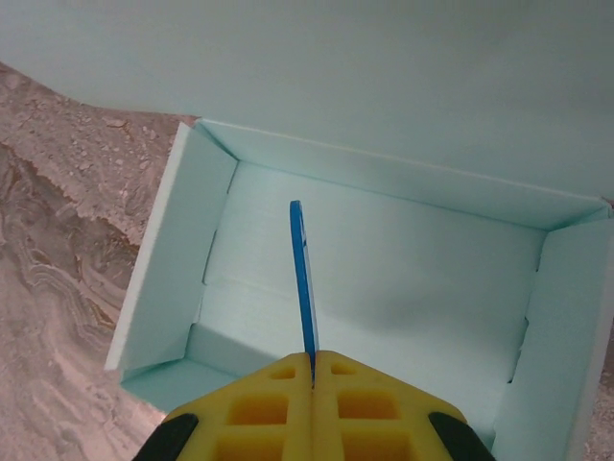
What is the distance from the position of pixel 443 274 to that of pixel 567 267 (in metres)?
0.045

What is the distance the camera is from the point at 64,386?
7.52 inches

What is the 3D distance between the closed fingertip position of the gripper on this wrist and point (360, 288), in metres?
0.076

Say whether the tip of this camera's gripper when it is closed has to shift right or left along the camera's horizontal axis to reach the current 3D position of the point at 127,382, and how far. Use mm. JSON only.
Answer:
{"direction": "left", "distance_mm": 71}

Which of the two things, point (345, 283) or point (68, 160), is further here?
point (68, 160)

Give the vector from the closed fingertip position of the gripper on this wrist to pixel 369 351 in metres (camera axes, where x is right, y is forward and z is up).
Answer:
(0.025, 0.066, -0.016)

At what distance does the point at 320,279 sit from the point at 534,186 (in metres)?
0.091

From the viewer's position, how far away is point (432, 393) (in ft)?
0.501

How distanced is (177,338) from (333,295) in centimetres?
7.3

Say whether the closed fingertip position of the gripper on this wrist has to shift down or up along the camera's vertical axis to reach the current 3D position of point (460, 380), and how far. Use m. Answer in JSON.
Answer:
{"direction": "down", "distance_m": 0.026}

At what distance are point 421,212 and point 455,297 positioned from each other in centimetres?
3.8

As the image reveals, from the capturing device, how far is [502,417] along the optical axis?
0.474ft

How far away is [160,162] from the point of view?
198 mm

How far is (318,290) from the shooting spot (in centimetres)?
16.9

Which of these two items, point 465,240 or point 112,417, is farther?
point 112,417

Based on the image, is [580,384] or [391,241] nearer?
[580,384]

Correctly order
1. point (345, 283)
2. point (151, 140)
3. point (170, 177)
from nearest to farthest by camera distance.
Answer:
point (170, 177)
point (345, 283)
point (151, 140)

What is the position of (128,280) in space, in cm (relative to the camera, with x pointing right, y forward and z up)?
(-9.3, 19.2, -2.6)

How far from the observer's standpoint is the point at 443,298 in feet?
0.516

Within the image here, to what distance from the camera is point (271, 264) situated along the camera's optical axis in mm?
174

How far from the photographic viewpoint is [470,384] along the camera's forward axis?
0.150 meters

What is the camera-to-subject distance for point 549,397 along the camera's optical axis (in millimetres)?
119

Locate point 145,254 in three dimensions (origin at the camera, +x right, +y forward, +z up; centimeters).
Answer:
(-6.3, 14.4, -0.9)

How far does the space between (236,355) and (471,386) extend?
10.1 centimetres

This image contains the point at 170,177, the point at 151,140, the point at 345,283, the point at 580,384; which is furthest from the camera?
the point at 151,140

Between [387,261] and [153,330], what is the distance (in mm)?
102

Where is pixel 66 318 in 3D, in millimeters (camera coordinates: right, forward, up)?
(-128, 197, -46)
